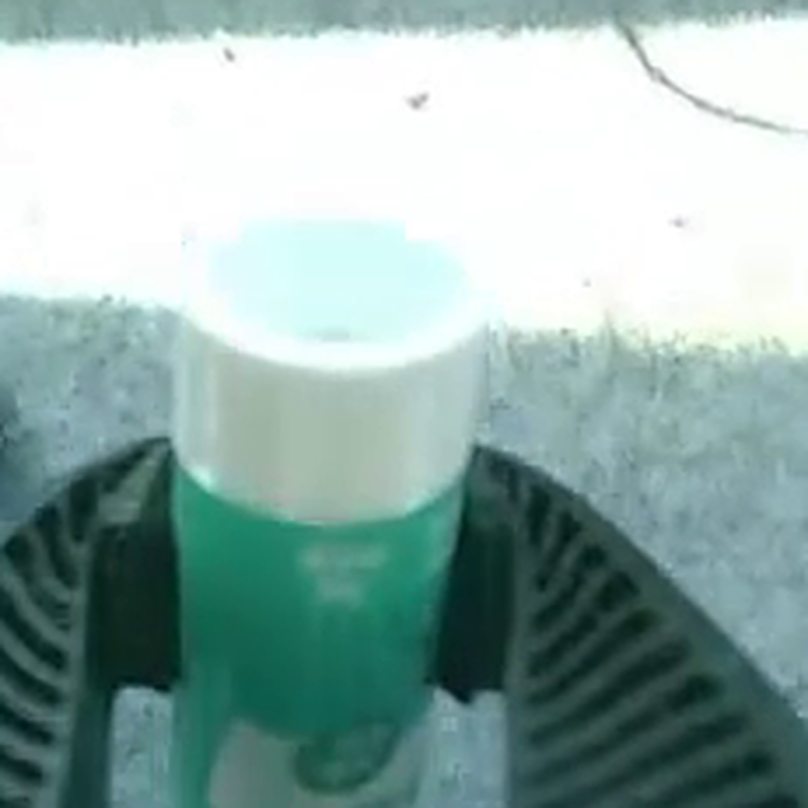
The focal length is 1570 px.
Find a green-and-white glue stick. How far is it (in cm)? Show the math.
Pixel: (299, 498)
Edges: (184, 616), (432, 637)
Span in pixels = √((432 - 184)² + (637 - 616)²) = 249 px
Real span ≈ 1.8 cm
Depth = focal length · real span / span in pixels = 1570 · 1.8 / 249 = 11.3 cm
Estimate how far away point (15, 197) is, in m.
0.32
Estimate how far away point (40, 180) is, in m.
0.32
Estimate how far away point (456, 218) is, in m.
0.30
